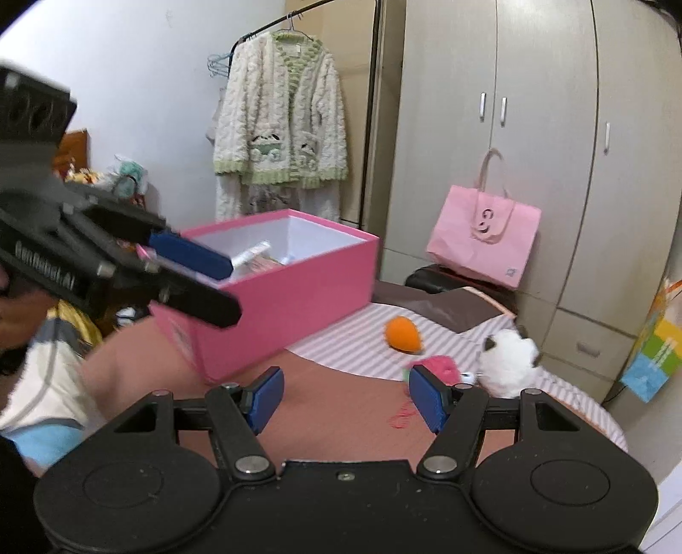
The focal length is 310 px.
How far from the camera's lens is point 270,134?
1035mm

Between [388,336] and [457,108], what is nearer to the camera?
[388,336]

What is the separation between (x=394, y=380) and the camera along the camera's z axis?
35.4cm

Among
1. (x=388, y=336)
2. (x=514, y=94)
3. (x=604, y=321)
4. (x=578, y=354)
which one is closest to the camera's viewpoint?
(x=388, y=336)

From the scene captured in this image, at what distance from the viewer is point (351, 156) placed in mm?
1314

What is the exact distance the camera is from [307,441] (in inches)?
10.60

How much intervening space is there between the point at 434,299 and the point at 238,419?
557 mm

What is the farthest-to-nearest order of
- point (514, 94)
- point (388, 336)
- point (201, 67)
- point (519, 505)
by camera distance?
point (201, 67) → point (514, 94) → point (388, 336) → point (519, 505)

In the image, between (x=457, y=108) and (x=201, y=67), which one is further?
(x=201, y=67)

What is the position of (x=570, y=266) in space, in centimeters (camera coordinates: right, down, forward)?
(74.0, -12.5, 85.0)

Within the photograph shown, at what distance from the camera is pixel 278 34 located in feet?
2.882

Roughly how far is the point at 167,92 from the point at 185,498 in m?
1.788

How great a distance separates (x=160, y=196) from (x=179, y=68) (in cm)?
70.5

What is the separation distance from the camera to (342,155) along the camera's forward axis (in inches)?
47.91

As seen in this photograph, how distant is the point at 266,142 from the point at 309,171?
23.4cm

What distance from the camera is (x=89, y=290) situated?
0.087 metres

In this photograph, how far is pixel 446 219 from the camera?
3.136 ft

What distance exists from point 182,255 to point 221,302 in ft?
0.249

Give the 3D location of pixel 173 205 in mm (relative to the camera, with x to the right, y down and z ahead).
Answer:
(-905, -529, 1477)

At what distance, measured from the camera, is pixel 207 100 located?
4.405 ft

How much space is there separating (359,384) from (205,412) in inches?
10.60

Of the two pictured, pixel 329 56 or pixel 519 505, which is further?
pixel 329 56

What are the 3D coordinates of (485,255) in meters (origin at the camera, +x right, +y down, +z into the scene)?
(0.423, -0.145, 0.883)
